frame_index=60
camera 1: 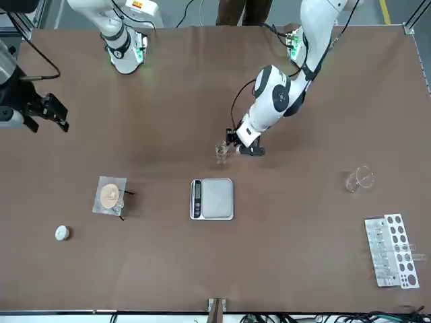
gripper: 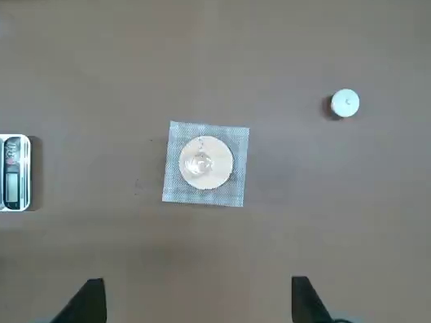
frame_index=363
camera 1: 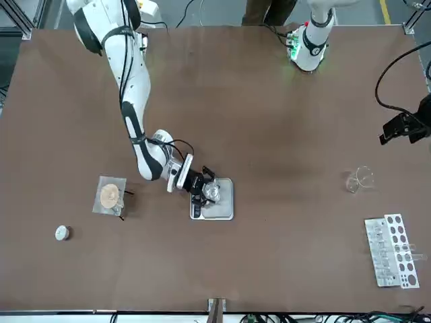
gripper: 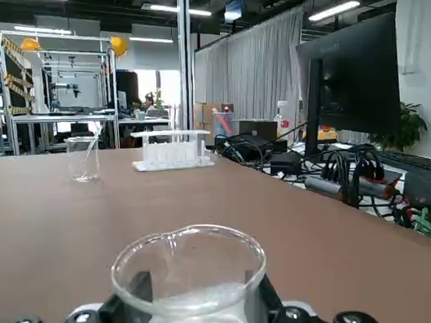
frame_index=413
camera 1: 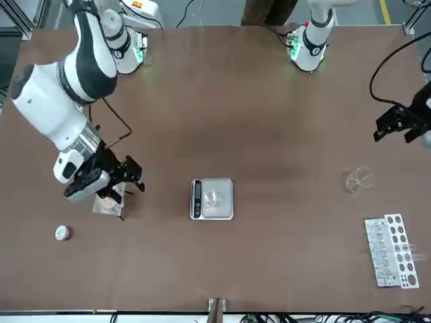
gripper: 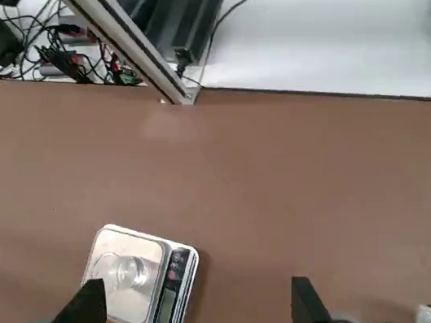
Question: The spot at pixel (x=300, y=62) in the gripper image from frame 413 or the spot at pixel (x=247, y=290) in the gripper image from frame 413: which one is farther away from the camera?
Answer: spot at pixel (x=300, y=62) in the gripper image from frame 413

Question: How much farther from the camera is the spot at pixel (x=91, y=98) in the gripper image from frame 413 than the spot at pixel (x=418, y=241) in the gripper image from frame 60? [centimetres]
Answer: 12.1

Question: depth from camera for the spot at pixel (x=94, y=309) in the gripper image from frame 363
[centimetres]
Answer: 10.9

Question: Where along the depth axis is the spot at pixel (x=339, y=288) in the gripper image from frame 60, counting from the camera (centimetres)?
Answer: 60.7

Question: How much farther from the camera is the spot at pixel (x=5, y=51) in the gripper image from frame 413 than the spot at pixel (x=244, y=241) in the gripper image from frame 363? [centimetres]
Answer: 72.4

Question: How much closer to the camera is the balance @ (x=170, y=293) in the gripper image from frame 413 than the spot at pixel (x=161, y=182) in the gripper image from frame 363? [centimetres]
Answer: 21.7

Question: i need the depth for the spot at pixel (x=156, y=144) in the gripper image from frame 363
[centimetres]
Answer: 86.7

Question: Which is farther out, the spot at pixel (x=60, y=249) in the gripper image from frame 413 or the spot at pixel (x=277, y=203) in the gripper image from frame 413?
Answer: spot at pixel (x=60, y=249) in the gripper image from frame 413

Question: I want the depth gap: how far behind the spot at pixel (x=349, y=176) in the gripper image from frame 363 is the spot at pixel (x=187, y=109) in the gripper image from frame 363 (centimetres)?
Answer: 70.9

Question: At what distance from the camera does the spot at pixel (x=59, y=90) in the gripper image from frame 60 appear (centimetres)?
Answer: 63.0

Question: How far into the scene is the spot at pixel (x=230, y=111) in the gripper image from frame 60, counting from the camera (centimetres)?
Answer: 62.2

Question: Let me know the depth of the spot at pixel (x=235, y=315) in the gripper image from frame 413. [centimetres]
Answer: 48.2

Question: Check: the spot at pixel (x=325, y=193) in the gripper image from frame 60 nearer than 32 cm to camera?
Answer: No.

